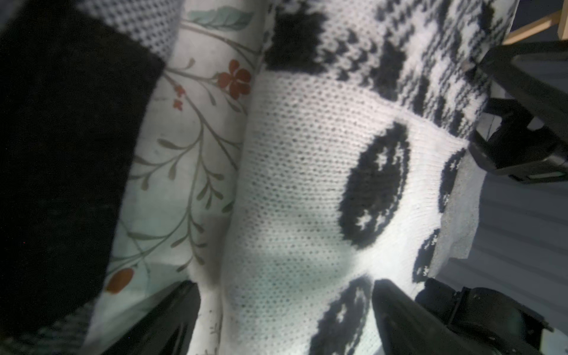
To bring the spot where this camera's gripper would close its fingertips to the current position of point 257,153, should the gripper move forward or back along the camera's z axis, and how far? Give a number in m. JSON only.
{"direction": "back", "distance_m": 0.017}

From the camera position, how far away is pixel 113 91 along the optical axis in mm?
54

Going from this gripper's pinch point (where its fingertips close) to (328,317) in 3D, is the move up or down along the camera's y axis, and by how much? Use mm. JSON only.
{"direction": "down", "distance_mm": 19}

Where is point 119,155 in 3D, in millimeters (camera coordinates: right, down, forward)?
(-52, -6, 63)

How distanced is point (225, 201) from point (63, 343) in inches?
2.59

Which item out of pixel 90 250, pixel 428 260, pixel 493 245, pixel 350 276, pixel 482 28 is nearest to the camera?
pixel 90 250

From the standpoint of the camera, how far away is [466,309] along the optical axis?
0.896ft

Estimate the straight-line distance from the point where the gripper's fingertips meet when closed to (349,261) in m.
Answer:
0.038

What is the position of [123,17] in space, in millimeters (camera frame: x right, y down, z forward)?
(-40, -37, 50)

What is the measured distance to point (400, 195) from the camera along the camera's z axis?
123 millimetres

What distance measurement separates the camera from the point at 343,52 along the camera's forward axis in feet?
0.220

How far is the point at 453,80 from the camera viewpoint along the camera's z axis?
0.446ft

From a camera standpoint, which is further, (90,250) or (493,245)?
(493,245)

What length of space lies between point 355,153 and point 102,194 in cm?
9.0

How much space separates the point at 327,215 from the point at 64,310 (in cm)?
9.1

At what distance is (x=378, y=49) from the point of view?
73mm

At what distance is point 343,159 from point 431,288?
354mm

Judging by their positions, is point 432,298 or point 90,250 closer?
point 90,250

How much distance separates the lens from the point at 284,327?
91 mm

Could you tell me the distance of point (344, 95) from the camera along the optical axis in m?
0.072

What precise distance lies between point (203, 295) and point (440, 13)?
7.03 inches

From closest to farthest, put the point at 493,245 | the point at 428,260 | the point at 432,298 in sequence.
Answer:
the point at 428,260
the point at 432,298
the point at 493,245

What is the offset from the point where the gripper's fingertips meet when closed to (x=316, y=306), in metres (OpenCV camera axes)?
(0.016, 0.010, 0.004)

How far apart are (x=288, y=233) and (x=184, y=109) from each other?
0.063 m

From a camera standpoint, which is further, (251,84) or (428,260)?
(428,260)

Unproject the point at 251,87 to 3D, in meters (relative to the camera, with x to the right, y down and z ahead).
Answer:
(-0.015, -0.040, 0.094)

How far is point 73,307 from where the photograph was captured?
61 millimetres
